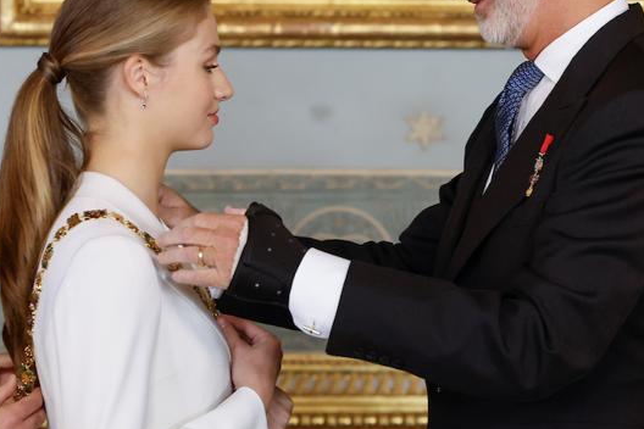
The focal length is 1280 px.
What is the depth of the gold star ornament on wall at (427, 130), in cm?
414.1
